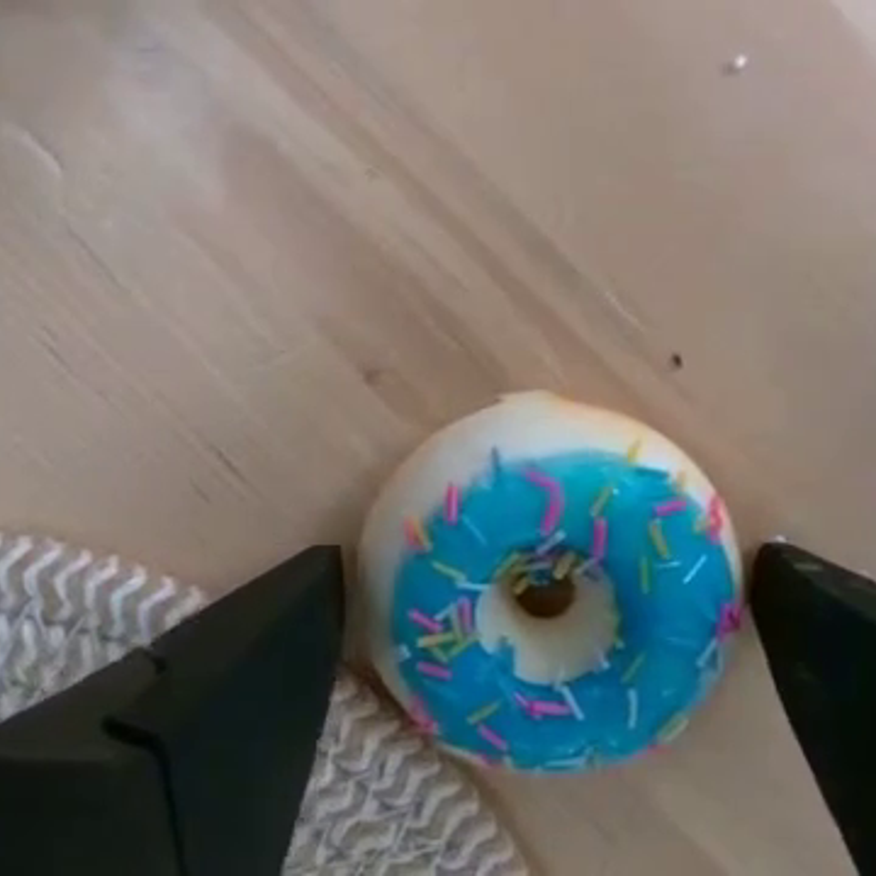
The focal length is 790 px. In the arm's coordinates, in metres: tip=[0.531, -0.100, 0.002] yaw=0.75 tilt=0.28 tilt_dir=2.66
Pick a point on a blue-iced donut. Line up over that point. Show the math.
Blue-iced donut: pixel (551, 611)
Where the gripper would land: (563, 575)
Gap right in the picture ≈ -0.001 m
Gap up in the picture ≈ -0.002 m
Picture right, in the arm's axes = (cos(yaw), sin(yaw)) = (cos(0.75), sin(0.75)) = (0.732, 0.682)
Picture up, in the arm's axes = (-sin(yaw), cos(yaw)) = (-0.682, 0.732)
Move = gap right * picture right + gap up * picture up = -0.001 * (0.732, 0.682) + (-0.002) * (-0.682, 0.732) = (0.001, -0.002) m
Goal = tip + move = (0.531, -0.100) + (0.001, -0.002) = (0.532, -0.102) m
Length of the move = sqrt(0.001^2 + (-0.002)^2) = 0.002 m
Lined up before moving (within 0.02 m)? 0.002 < 0.02, so yes
